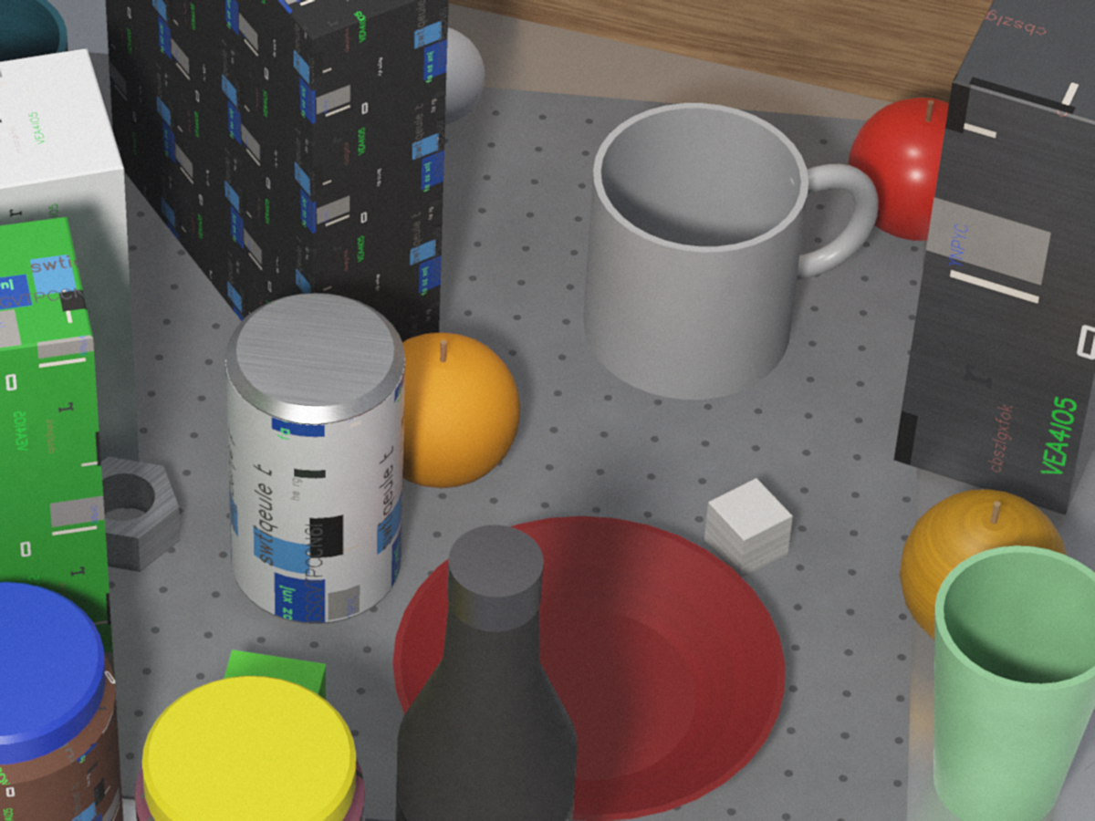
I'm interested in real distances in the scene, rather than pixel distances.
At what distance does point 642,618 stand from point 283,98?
0.24 m

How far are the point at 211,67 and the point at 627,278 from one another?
18.5 cm

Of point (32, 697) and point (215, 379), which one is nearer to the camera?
point (32, 697)

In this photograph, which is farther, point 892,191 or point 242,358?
point 892,191

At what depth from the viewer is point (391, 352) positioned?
1453 mm

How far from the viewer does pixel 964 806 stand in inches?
57.63

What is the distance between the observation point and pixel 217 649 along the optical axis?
1511mm

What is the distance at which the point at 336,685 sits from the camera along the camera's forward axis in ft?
4.92

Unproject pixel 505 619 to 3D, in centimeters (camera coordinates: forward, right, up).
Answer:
(124.3, -1.3, -6.6)

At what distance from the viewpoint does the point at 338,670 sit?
150.6 centimetres

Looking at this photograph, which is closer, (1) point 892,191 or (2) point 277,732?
(2) point 277,732

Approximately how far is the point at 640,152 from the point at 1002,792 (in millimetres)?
323

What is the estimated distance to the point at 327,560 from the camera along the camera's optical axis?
1.49m

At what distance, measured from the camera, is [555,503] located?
156.9cm

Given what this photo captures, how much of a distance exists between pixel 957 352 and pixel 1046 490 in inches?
2.94

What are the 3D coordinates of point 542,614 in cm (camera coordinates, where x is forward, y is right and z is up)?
(152.3, -0.2, -7.9)

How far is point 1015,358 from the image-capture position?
152.5 centimetres
